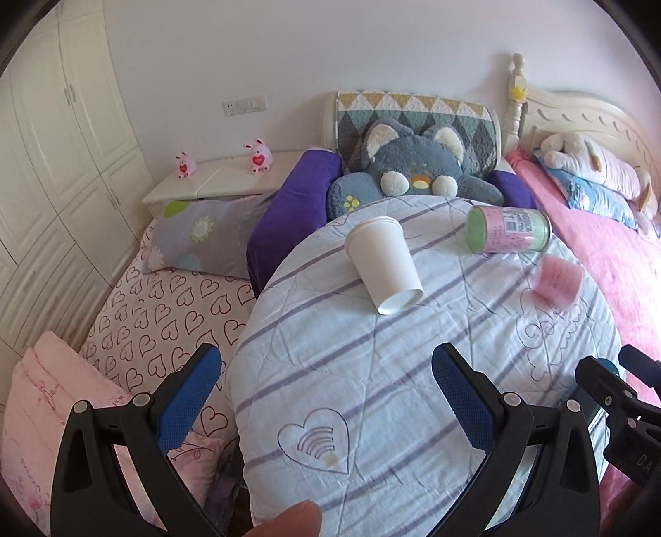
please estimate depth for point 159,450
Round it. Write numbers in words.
four centimetres
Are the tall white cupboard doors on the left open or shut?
They are shut.
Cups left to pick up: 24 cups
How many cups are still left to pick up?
24 cups
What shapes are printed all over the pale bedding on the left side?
It is covered in heart outlines.
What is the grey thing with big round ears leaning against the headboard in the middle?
It is a plush stuffed animal.
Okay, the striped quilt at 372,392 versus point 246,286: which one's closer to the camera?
the striped quilt at 372,392
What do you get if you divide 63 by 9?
Dividing 63 by 9 gives 7.
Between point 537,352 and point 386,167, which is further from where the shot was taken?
point 386,167
